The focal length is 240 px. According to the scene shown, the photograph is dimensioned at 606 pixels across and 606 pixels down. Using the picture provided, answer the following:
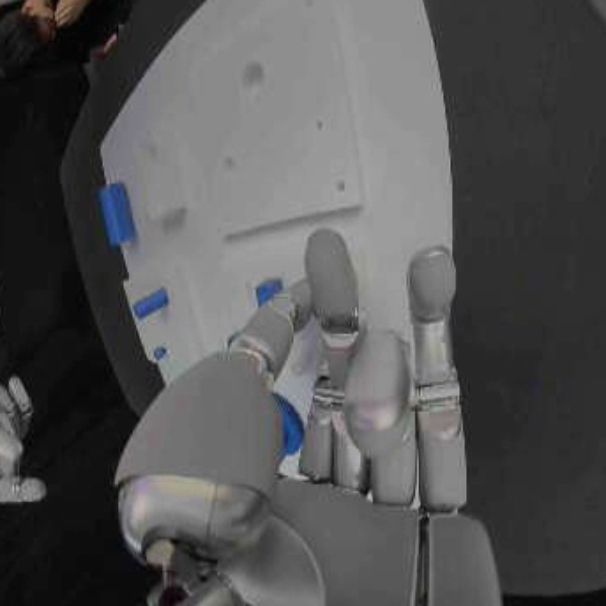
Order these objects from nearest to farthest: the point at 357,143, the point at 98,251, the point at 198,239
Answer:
the point at 357,143 → the point at 198,239 → the point at 98,251

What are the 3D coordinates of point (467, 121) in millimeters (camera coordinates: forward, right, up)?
(96, 84, 77)

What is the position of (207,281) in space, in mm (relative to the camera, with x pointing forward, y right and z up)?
(204, -85, 17)

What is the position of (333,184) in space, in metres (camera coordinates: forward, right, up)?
(0.128, 0.017, 0.053)

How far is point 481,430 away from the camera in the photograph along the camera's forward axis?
5.28 inches

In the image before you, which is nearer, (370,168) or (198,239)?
(370,168)

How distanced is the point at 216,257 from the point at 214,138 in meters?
0.076

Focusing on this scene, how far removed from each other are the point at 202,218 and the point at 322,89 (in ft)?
0.408

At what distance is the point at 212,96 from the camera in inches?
5.78

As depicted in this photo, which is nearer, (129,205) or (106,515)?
(129,205)

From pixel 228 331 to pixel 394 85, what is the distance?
0.629ft

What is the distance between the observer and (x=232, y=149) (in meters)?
0.150

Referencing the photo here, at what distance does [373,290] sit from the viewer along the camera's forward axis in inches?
5.64

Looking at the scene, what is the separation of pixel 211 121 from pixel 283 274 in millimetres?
108

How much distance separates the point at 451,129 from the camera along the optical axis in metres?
0.101

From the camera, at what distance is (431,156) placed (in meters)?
0.107

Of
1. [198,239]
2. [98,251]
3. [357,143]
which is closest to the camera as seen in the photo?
[357,143]

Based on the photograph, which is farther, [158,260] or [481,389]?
[158,260]

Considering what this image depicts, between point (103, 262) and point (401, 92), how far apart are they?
0.473 m

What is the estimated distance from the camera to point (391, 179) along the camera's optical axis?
12.1 cm

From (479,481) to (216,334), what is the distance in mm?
259

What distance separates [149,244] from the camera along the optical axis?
0.236 meters

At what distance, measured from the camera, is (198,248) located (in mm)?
199
